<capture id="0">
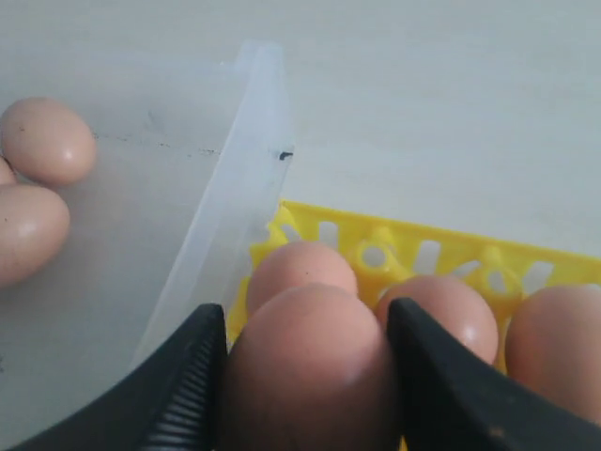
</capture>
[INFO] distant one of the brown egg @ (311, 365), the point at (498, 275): point at (498, 275)
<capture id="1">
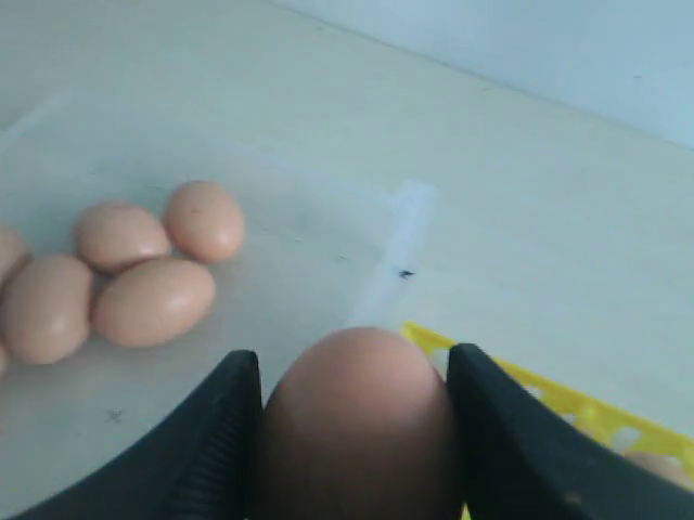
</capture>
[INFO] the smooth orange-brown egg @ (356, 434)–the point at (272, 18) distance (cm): 48.5
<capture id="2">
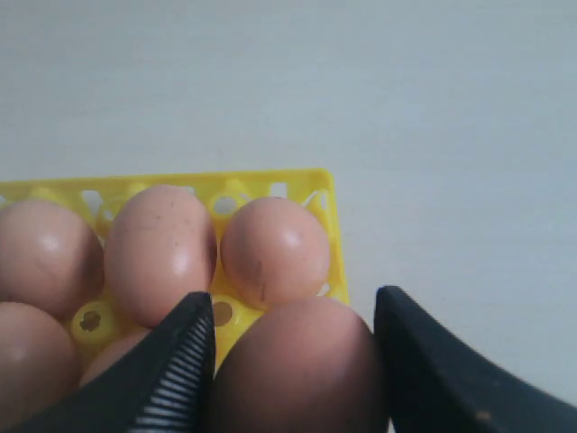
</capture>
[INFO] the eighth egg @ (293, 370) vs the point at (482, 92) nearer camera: eighth egg @ (293, 370)
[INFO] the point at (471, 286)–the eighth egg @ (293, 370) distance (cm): 15.7
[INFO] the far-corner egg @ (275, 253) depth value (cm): 15.7
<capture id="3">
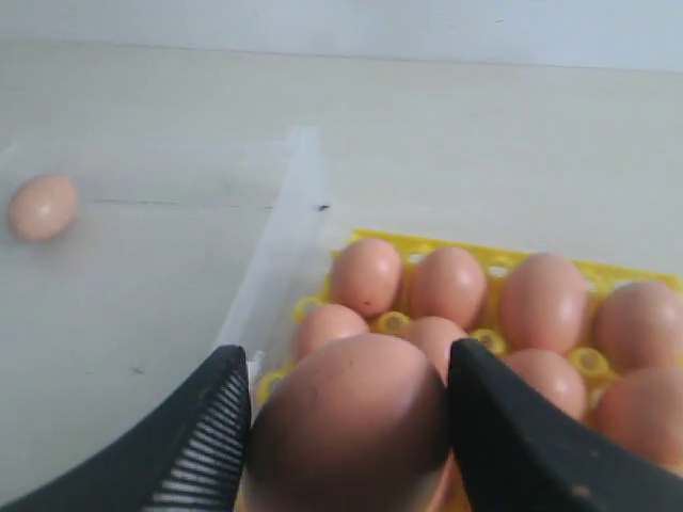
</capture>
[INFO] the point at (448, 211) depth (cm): 39.8
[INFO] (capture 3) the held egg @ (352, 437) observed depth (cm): 9.6
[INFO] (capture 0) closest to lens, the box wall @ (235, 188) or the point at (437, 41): box wall @ (235, 188)
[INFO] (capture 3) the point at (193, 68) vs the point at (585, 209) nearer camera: point at (585, 209)
